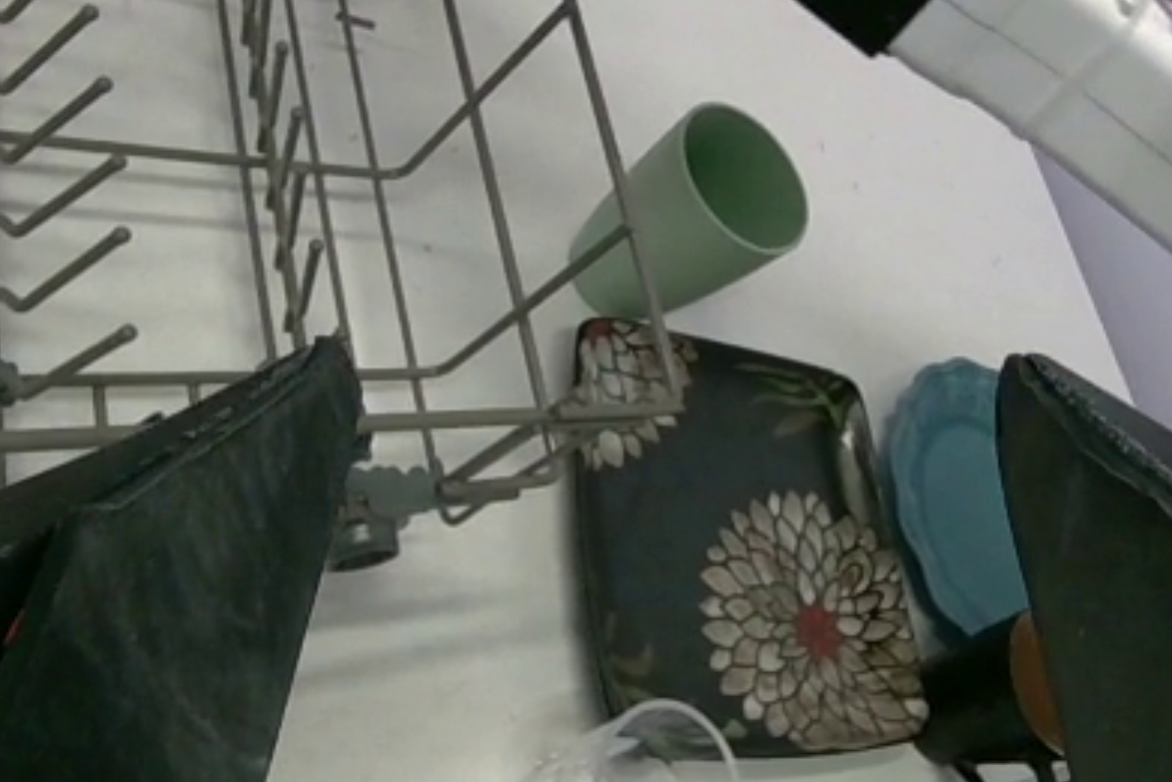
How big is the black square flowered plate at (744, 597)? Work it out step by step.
True span: about 19.2 cm
Edge pixels: (718, 347), (766, 757)
Apparent span = sqrt((766 - 718)^2 + (757 - 347)^2) = 413 px
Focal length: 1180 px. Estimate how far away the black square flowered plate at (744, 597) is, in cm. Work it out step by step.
Depth = focal length * true span / apparent span = 1180 * 19.2 / 413 = 54.9 cm
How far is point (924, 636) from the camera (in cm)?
61.8
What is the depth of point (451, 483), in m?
0.374
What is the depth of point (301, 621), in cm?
13.3
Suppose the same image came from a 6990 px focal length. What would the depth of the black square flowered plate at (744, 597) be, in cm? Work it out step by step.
Depth = focal length * true span / apparent span = 6990 * 19.2 / 413 = 325.0 cm
